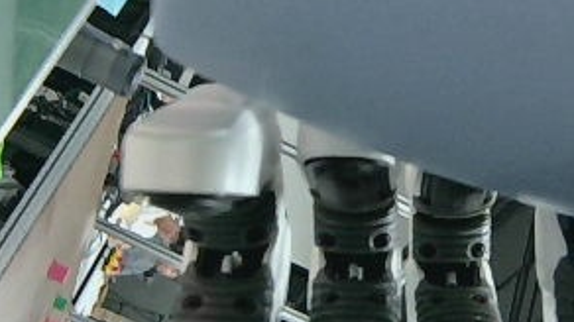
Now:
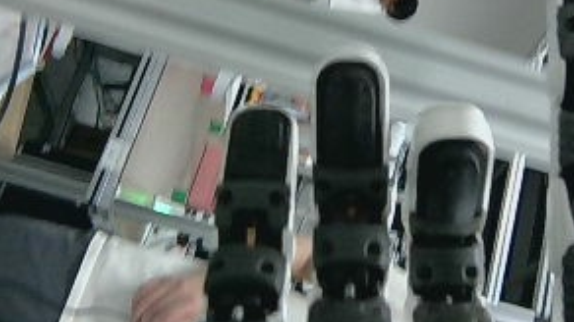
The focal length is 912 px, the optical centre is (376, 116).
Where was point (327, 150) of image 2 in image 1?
moved
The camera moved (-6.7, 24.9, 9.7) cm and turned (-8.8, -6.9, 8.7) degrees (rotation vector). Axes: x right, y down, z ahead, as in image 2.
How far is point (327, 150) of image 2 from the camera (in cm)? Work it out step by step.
Same point in image 1: it moved, so can't triangulate
Depth by eye: about 21.6 cm
